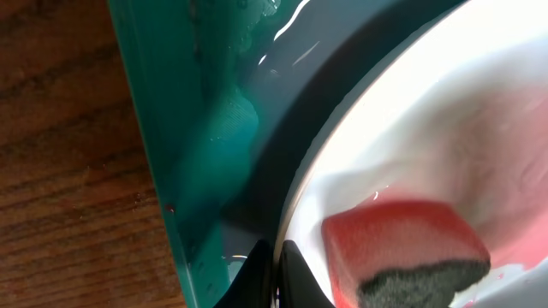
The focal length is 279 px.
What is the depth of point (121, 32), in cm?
6.4
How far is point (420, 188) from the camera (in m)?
0.107
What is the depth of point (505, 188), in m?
0.117
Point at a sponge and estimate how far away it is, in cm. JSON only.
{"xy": [403, 248], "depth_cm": 9.4}
